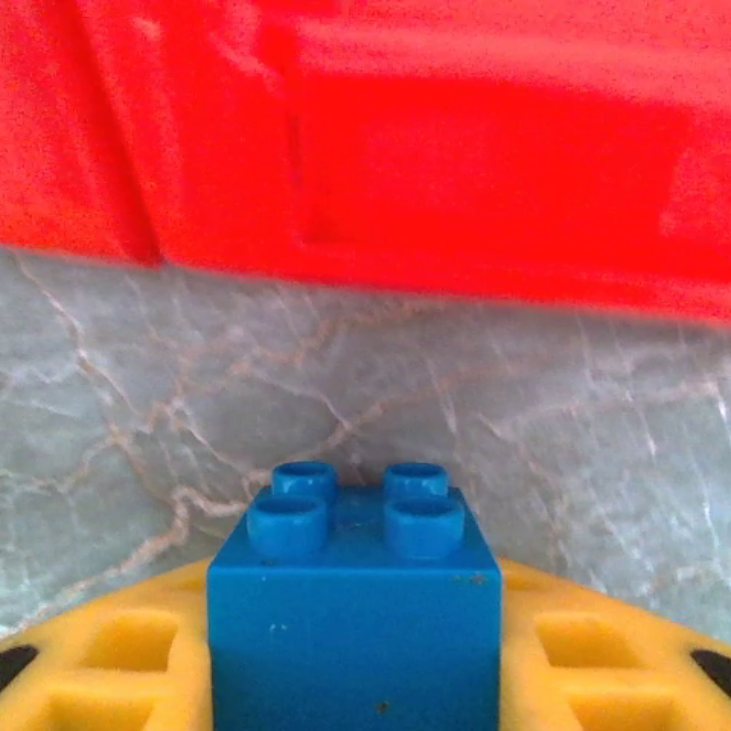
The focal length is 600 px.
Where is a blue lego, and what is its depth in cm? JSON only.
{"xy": [352, 597], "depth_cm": 6.4}
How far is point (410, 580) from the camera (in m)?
0.063
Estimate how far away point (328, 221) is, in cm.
5.7
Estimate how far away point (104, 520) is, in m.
0.099
